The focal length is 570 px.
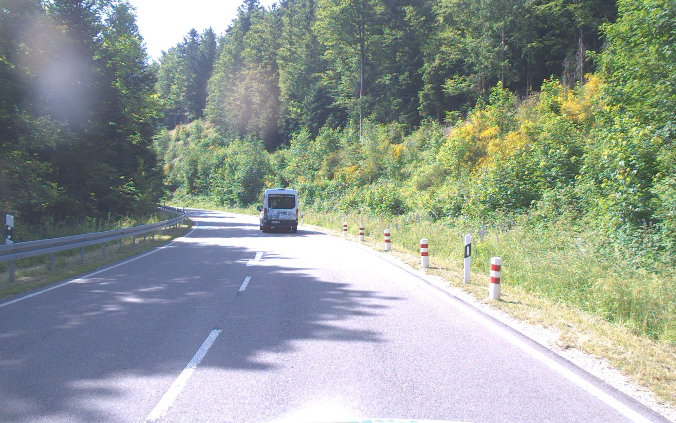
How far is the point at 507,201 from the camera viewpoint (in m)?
20.3

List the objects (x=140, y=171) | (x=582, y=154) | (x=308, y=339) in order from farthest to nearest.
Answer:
(x=140, y=171) → (x=582, y=154) → (x=308, y=339)

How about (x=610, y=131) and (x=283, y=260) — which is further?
(x=610, y=131)

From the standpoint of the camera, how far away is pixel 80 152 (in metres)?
32.3

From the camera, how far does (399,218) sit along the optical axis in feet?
97.5

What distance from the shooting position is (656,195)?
41.5 ft

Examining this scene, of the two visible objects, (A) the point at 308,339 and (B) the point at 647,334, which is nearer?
(A) the point at 308,339

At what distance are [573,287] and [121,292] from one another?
868 centimetres

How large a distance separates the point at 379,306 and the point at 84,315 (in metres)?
4.44

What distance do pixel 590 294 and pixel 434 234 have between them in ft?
36.3

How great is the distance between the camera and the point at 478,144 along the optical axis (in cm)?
4141

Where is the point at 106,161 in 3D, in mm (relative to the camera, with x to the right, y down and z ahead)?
(-15582, -2879, 37365)

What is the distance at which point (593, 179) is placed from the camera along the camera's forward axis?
17.9 m

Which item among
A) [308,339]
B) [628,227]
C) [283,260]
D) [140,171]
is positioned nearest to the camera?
[308,339]

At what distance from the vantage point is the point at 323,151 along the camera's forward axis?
6936cm

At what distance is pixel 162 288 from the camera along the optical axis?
36.1 ft

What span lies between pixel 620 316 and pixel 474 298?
2339 millimetres

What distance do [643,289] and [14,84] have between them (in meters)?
23.7

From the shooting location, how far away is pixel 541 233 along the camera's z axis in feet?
55.7

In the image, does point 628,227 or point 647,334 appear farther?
point 628,227

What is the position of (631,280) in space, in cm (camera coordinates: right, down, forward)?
(439, 104, 867)

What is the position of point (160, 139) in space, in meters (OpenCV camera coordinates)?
(-16.33, -5.86, 50.66)

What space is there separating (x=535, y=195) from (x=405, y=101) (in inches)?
2168
